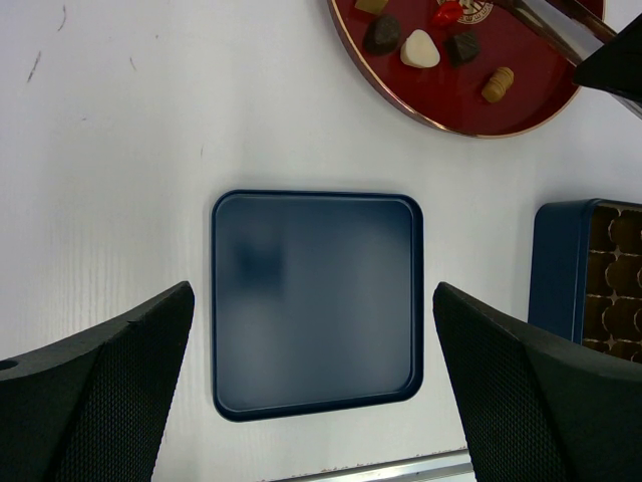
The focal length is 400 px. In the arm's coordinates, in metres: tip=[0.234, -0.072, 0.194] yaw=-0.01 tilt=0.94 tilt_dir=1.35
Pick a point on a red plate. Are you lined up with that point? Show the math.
Red plate: pixel (439, 95)
Spot straight below the gripper: (254, 272)
Offset right in the image: about 0.170 m
Offset up in the image: about 0.162 m
Image right, in the arm's axes = (cos(yaw), sin(yaw)) = (cos(-0.01), sin(-0.01)) = (1.000, -0.010)
Image up, in the arm's axes = (-sin(yaw), cos(yaw)) = (0.010, 1.000)
Move = offset right * image right + offset up * image up = 0.170 * (1.000, -0.010) + 0.162 * (0.010, 1.000) = (0.172, 0.160) m
New position = tip + move = (0.234, -0.072) + (0.172, 0.160) = (0.406, 0.088) m
Length of the move = sqrt(0.172^2 + 0.160^2) = 0.235 m
Lined up (within 0.02 m)? 0.235 >= 0.02, so no
